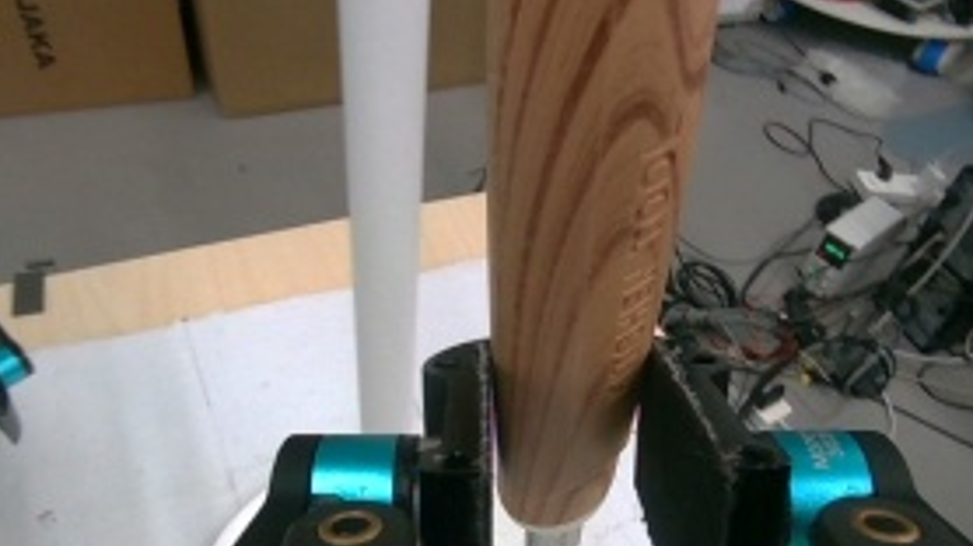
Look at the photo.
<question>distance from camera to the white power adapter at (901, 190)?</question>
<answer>I'd say 185.6 cm.</answer>
